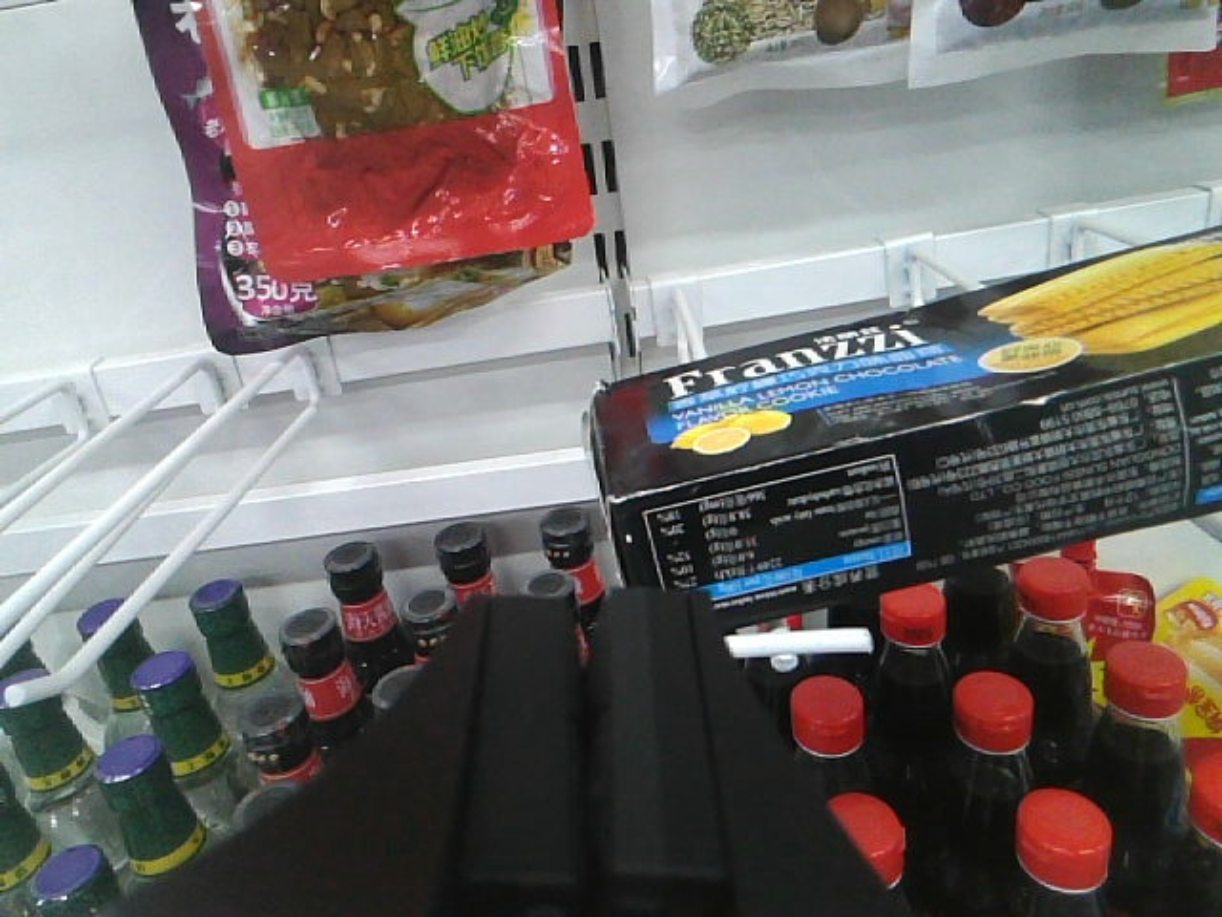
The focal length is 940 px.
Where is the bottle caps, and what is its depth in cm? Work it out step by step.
Location: (995, 713)
Edges: (993, 671), (993, 753)
Apparent span = 753 - 671 = 82 px
Physical span: about 3.3 cm
Depth = focal length * physical span / apparent span = 940 * 3.3 / 82 = 37.8 cm
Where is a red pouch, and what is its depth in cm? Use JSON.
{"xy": [413, 180], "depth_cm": 40.1}
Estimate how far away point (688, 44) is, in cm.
41.8
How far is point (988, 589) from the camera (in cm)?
52.5
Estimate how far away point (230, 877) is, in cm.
6.4
